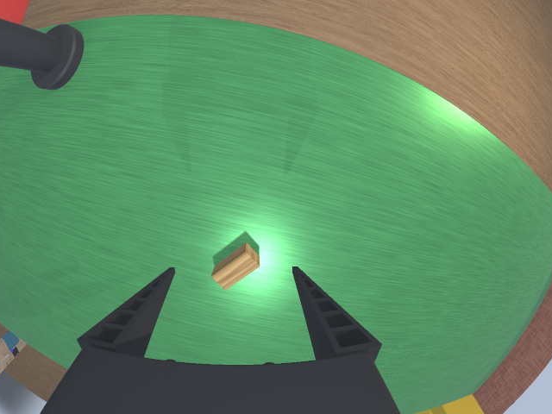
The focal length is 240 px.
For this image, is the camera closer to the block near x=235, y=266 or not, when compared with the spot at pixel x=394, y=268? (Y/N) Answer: Y
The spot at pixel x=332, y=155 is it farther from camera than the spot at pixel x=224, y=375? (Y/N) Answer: Y
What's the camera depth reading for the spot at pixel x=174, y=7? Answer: 80.8 centimetres
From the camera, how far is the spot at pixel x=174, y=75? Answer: 21.1 centimetres
